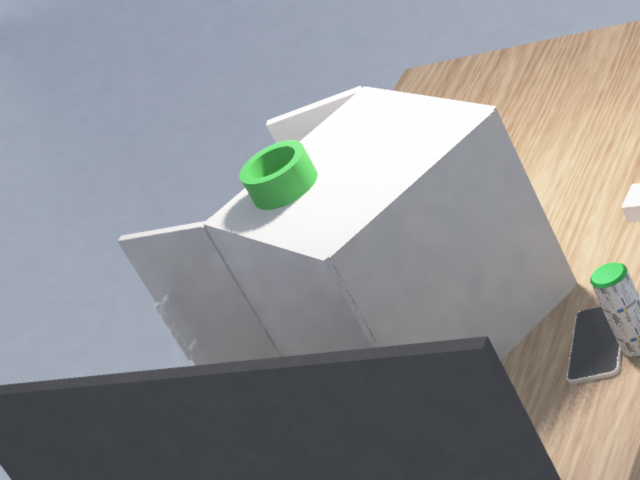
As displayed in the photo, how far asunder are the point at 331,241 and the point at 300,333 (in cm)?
25.6

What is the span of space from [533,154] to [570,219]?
24.7 cm

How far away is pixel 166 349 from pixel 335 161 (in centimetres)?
204.4

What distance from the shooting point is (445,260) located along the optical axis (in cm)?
228.9

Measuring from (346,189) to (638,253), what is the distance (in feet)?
1.552

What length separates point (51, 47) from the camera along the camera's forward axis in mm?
6766

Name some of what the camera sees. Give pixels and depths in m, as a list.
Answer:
- can (619, 304): 2.199 m
- phone (593, 348): 2.296 m

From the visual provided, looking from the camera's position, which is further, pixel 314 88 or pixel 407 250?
pixel 314 88

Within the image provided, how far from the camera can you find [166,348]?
4.346 metres

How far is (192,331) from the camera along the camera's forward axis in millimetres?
2571

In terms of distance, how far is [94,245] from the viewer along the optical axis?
5.055m

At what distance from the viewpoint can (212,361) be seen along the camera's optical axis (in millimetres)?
2600

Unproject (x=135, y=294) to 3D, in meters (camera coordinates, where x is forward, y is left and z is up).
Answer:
(4.672, 0.530, -0.156)

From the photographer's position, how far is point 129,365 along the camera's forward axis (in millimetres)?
4361

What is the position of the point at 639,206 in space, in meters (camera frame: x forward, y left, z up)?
(2.493, -0.489, 0.051)

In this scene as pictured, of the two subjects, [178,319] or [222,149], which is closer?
[178,319]

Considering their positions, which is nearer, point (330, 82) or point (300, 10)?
point (330, 82)

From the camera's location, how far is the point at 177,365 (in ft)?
13.943
